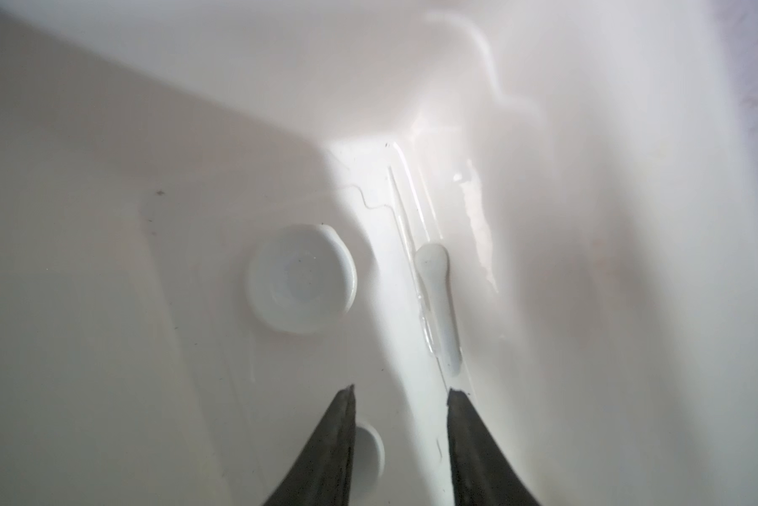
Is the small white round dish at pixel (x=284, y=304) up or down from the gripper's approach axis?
Down.

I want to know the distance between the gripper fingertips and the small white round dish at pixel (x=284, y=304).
12.9 cm.

